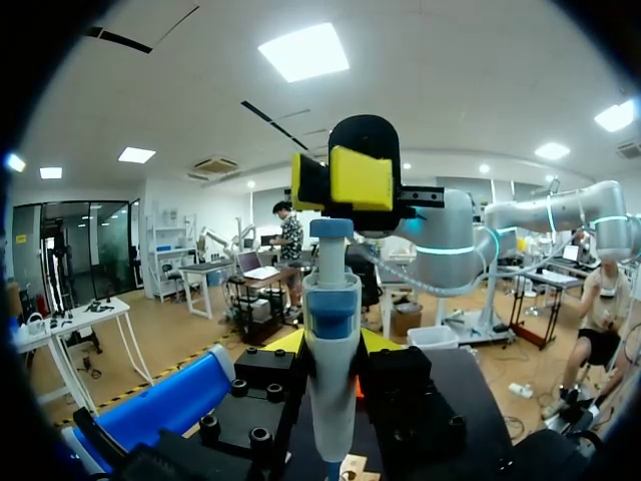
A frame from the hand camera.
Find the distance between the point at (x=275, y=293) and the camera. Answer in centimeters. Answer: 274
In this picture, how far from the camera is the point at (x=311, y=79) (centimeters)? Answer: 152
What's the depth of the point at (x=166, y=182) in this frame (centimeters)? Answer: 353
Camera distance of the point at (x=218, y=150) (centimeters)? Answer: 288
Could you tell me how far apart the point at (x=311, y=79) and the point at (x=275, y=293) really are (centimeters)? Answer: 256
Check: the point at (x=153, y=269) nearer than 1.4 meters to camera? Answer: no
